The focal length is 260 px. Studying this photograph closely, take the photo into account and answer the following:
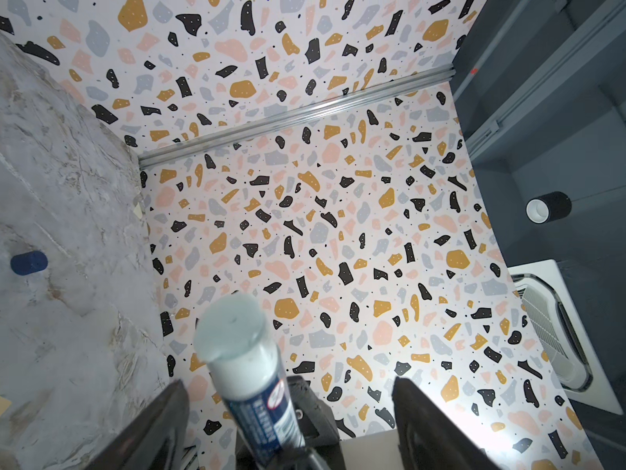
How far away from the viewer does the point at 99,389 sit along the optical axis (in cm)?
37.0

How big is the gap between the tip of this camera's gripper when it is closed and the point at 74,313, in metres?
0.45

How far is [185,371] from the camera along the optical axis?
633 millimetres

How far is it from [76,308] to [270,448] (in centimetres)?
43.8

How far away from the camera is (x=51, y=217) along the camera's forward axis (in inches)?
14.58

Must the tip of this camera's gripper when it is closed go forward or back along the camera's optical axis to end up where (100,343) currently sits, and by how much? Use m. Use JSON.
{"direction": "forward", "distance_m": 0.305}

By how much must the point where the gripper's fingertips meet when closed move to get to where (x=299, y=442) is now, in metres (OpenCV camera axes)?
(0.002, 0.038, 0.031)

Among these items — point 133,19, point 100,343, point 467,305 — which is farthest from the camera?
point 467,305

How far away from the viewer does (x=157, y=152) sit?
0.72 meters

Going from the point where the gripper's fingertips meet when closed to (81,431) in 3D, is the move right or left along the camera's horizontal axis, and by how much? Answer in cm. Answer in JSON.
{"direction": "left", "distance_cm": 31.1}

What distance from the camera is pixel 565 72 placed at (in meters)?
1.90

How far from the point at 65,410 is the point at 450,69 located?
1119 millimetres

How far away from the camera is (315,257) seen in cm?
73.2

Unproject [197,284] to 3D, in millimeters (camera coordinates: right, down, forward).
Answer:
(-316, 127, 686)

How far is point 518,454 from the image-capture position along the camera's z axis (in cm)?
66.3

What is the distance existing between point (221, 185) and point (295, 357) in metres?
0.49

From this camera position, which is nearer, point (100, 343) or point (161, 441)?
point (161, 441)

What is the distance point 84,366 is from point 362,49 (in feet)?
2.69

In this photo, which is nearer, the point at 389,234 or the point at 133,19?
the point at 133,19

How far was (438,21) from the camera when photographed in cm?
67.9

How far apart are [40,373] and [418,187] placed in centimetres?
86.6

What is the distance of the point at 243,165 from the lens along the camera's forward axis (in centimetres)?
76.3

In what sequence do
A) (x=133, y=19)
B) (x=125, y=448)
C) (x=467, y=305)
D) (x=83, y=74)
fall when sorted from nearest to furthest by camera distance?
(x=125, y=448)
(x=133, y=19)
(x=83, y=74)
(x=467, y=305)

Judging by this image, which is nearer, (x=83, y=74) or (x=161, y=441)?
(x=161, y=441)

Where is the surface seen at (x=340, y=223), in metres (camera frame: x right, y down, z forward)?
(0.074, -0.029, 0.758)

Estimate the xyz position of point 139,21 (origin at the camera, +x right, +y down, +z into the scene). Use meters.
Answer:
(-0.303, -0.346, 0.450)

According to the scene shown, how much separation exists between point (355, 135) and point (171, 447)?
0.82m
